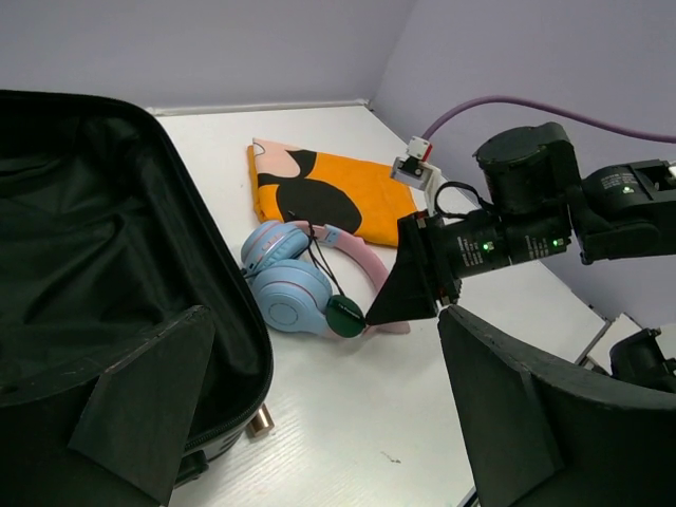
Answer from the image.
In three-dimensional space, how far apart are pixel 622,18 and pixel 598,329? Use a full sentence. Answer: The 3D distance between pixel 622,18 and pixel 598,329 comes to 20.0 inches.
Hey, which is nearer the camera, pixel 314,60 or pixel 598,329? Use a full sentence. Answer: Between pixel 314,60 and pixel 598,329, the one more in the foreground is pixel 598,329.
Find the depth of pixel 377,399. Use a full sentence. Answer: In camera coordinates, pixel 377,399 has a depth of 18.4 inches.
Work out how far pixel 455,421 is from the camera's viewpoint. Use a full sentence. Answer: Pixel 455,421 lies at roughly 19.1 inches from the camera.
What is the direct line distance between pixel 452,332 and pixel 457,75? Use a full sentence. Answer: The real-world distance between pixel 452,332 and pixel 457,75 is approximately 34.6 inches.
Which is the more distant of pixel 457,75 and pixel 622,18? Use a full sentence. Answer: Of pixel 457,75 and pixel 622,18, the more remote from the camera is pixel 457,75.
